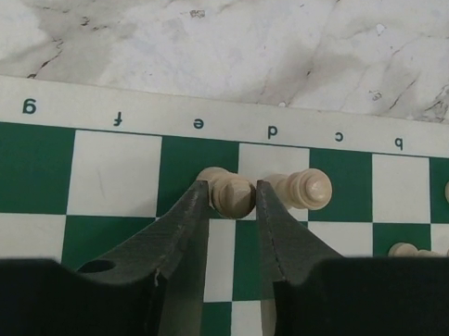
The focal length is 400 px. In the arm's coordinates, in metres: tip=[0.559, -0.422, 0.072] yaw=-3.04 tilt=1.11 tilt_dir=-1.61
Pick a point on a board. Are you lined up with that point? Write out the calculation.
Board: at (18, 167)
Spot straight below the gripper: (233, 189)
Gap right in the image ≈ -0.081 m
Gap up in the image ≈ 0.010 m
Image right, in the arm's axes = (cos(yaw), sin(yaw)) = (cos(-3.04), sin(-3.04)) = (-0.995, -0.101)
Image up, in the arm's axes = (-sin(yaw), cos(yaw)) = (0.101, -0.995)
Move = gap right × image right + gap up × image up = -0.081 × (-0.995, -0.101) + 0.010 × (0.101, -0.995) = (0.082, -0.002) m
New position = tip + move = (0.559, -0.422) + (0.082, -0.002) = (0.641, -0.424) m
Distance to move = √(0.082² + (-0.002)²) = 0.082 m
Lined up (within 0.02 m)? 0.082 ≥ 0.02, so no
